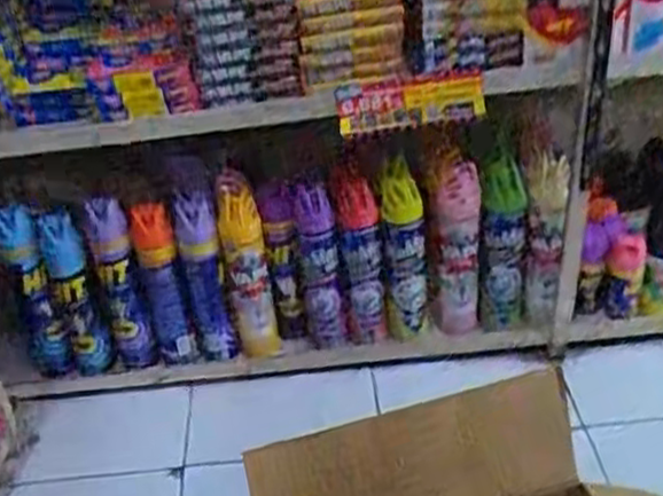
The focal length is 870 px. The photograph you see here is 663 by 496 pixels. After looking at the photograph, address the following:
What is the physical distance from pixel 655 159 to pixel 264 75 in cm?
72.9

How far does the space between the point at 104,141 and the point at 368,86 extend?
0.41 m

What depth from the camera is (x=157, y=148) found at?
133.0cm

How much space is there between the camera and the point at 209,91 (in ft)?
4.27

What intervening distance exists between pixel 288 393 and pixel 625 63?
78.6 cm

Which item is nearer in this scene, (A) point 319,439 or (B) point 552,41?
(A) point 319,439

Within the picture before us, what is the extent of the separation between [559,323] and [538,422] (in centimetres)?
72.0

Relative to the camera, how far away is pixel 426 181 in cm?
144.0

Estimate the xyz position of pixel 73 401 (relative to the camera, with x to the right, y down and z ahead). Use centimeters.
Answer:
(-44.2, 26.4, 148.2)

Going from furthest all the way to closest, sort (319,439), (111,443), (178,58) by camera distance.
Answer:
(111,443) → (178,58) → (319,439)

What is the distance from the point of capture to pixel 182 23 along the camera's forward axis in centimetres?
124.4

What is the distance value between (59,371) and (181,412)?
0.24m

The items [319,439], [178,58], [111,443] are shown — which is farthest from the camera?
[111,443]

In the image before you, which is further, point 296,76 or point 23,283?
point 23,283

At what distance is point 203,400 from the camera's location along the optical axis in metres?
1.54

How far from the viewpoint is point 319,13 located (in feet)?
4.12

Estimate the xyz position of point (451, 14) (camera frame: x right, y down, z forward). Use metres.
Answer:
(0.171, -0.335, 1.253)

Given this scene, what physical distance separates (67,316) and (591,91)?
92.9 centimetres

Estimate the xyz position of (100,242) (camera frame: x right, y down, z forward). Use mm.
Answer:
(-374, -9, 1405)

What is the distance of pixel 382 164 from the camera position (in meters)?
1.45

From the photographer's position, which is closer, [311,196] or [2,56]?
[2,56]

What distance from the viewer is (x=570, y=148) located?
1.40 metres

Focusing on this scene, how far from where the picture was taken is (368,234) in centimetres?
143.7
